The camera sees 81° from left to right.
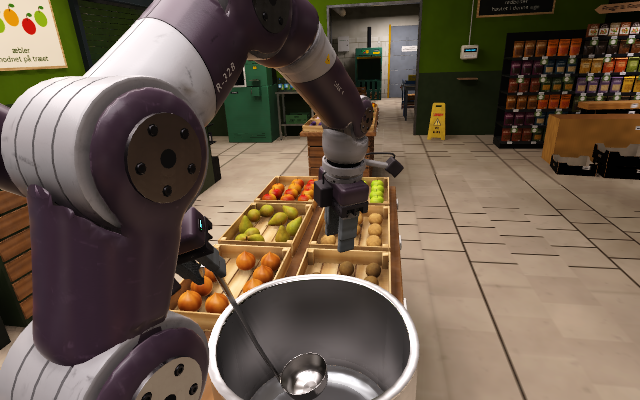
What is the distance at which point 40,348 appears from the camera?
8.84 inches

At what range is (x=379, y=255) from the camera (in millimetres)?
1327

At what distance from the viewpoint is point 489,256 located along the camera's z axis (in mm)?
2816

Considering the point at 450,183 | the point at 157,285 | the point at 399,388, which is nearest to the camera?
the point at 157,285

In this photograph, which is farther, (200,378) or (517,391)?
(517,391)

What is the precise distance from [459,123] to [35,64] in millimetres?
6283

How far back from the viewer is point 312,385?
666 mm

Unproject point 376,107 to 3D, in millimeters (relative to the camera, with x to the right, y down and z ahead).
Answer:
(730, -1196, 4851)

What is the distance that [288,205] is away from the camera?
1792mm

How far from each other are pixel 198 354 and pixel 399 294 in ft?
3.28

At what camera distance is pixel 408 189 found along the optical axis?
167.50 inches

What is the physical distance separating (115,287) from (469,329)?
7.236ft

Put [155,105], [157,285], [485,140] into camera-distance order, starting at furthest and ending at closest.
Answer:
[485,140] → [157,285] → [155,105]

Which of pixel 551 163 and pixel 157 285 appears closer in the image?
pixel 157 285

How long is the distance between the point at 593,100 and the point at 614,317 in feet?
14.64

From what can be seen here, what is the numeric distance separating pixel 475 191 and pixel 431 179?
1.919 ft

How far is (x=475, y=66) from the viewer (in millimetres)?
6417

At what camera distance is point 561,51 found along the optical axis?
5.21m

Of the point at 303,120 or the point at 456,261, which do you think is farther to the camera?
the point at 303,120

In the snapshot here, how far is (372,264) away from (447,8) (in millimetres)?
6258

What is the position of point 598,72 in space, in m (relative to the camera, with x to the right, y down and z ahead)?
(3.881, -1.777, 5.230)

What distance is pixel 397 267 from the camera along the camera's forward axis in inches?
52.71

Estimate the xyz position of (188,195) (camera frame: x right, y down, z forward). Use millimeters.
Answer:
(-86, -3, 246)
